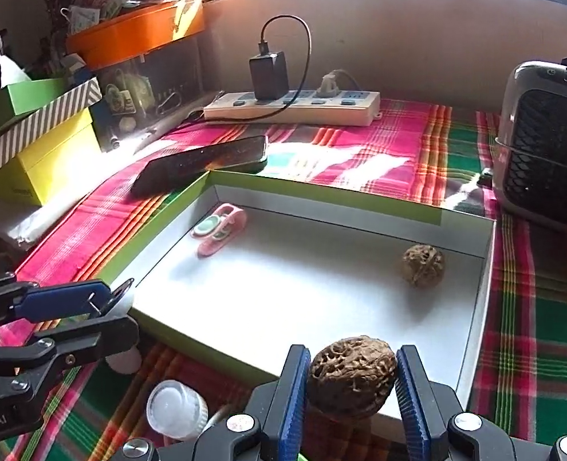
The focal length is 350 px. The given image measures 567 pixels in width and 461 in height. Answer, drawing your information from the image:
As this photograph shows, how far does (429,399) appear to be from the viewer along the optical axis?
0.078 metres

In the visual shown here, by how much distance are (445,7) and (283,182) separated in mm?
396

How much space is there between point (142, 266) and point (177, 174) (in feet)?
0.464

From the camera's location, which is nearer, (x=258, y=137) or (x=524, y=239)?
(x=524, y=239)

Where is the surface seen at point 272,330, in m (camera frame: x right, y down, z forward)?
(-0.008, 0.060, 0.208)

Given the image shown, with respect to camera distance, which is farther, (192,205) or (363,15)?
(363,15)

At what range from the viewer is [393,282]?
0.712 feet

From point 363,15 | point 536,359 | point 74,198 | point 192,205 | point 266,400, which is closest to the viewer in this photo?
point 266,400

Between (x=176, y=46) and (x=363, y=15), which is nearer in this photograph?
(x=363, y=15)

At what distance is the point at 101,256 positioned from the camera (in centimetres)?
30.7

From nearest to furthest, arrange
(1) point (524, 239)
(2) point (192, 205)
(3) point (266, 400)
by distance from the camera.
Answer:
(3) point (266, 400) → (1) point (524, 239) → (2) point (192, 205)

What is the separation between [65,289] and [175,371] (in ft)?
0.272

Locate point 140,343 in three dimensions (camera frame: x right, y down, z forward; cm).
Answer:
(-10.0, 7.3, 21.8)

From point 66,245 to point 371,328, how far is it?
33.1 centimetres

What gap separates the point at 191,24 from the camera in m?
0.548

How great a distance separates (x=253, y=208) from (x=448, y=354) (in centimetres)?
20.0

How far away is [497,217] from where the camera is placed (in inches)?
9.84

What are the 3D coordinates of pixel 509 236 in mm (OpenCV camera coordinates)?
(173, 2, 233)

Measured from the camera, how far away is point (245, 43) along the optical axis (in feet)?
1.990

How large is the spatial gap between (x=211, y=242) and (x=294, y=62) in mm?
441

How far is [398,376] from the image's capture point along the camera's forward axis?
97 mm

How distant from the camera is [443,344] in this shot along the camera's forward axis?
175mm

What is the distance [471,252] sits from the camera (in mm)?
219
